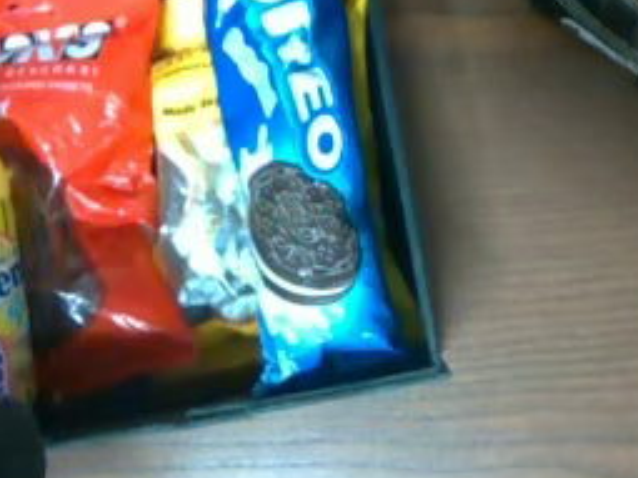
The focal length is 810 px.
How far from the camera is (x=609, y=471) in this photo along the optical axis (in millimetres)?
314

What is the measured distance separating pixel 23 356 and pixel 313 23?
0.472ft

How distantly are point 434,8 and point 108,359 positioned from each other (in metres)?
0.188

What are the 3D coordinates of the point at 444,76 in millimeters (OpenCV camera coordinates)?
(53, -69, 335)

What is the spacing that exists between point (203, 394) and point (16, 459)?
177 mm

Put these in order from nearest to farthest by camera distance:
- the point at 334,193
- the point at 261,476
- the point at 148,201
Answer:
1. the point at 334,193
2. the point at 148,201
3. the point at 261,476

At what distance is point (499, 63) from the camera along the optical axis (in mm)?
333

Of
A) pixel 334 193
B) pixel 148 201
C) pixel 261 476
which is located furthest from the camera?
pixel 261 476

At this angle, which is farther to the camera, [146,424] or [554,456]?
[554,456]

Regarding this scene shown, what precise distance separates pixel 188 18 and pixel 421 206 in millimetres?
117

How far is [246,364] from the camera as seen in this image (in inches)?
11.77

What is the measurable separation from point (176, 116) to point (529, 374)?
0.548 feet

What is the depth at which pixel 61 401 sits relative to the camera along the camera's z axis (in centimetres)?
29.8

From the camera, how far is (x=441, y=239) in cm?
32.9

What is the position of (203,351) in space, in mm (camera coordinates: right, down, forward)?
(-39, 39, 299)

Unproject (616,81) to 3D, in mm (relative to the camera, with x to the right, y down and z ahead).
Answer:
(126, -66, 326)

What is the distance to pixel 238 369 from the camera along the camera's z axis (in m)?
0.294

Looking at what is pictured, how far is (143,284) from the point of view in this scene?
29.8 centimetres

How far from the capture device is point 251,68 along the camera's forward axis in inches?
10.05

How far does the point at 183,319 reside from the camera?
298 mm

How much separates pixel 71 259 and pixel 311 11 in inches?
4.82

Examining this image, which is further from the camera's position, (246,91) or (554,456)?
(554,456)

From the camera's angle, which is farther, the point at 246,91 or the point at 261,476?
the point at 261,476
